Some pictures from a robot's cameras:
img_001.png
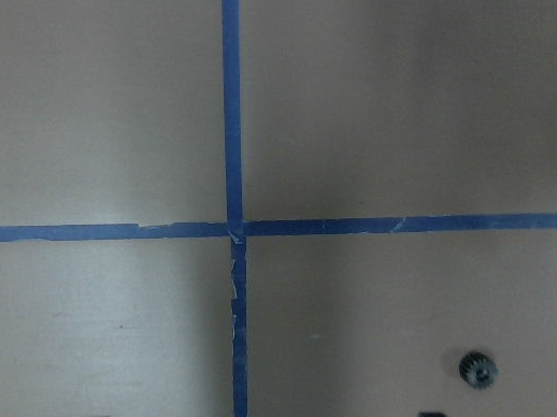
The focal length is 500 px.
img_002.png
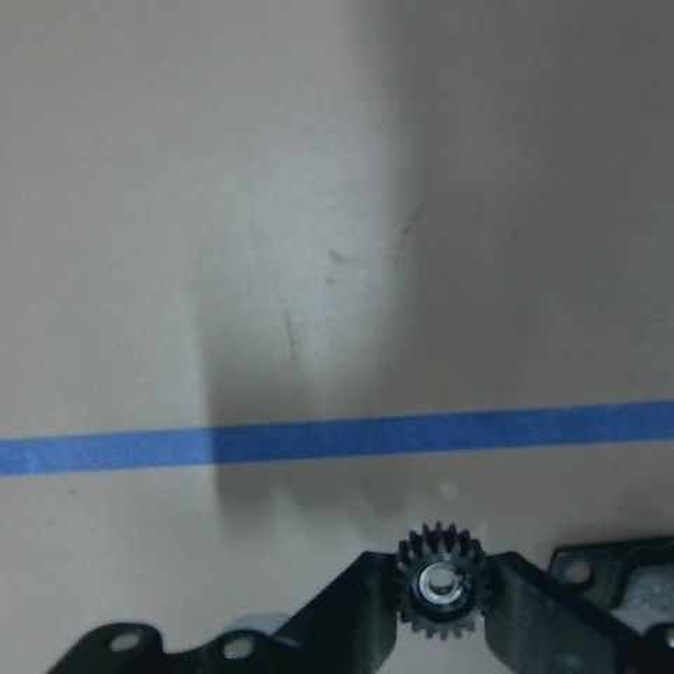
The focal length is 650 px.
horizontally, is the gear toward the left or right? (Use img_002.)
right
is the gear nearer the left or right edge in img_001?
right
